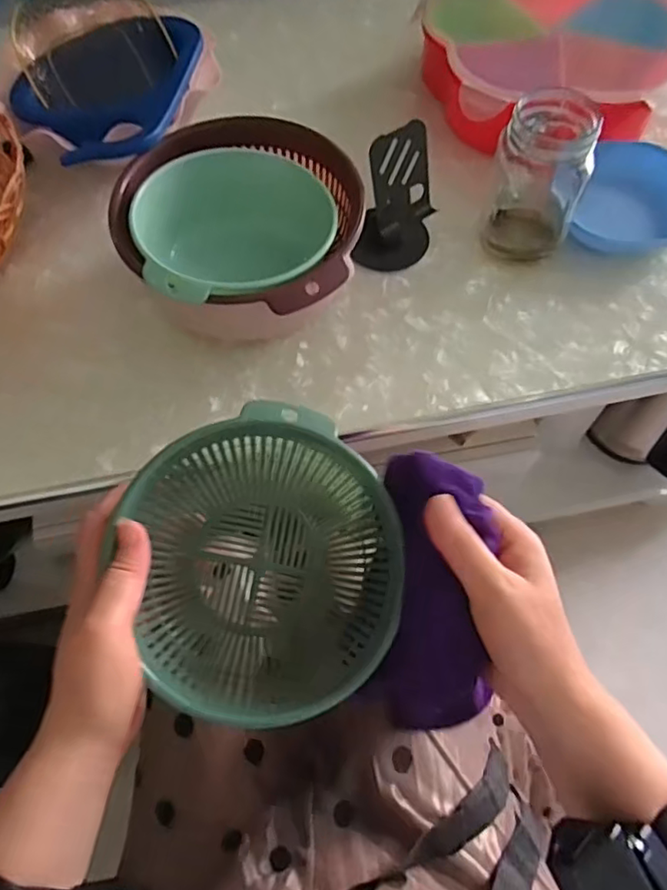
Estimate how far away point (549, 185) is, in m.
0.495
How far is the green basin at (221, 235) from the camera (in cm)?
51.7
